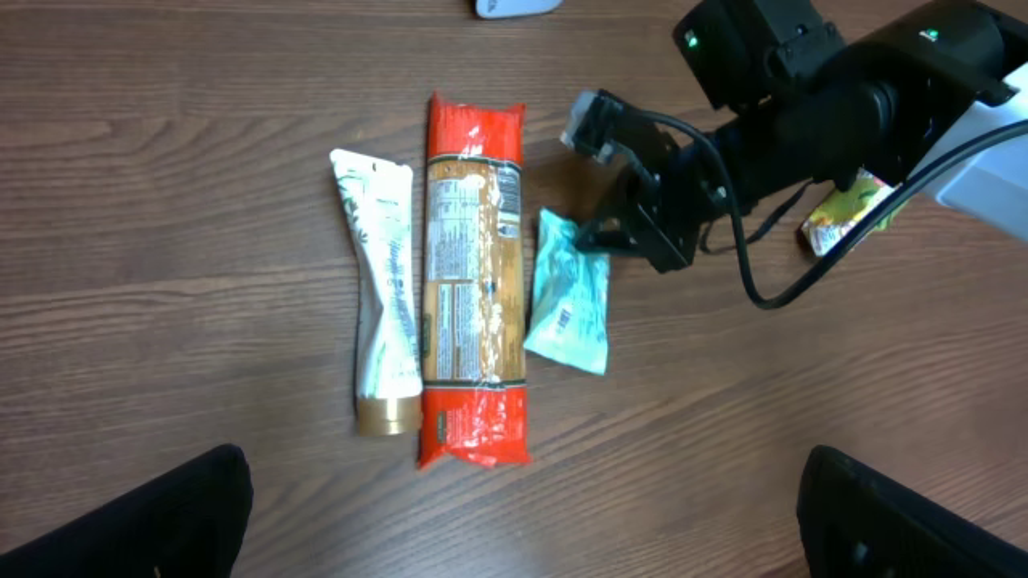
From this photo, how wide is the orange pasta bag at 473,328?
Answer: Approx. 7.9cm
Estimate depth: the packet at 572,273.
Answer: Approx. 44.6cm
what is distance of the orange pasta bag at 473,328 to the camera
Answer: Approx. 40.5cm
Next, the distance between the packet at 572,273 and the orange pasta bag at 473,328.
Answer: Approx. 10.1cm
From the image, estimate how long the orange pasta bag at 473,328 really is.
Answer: Approx. 28.4cm
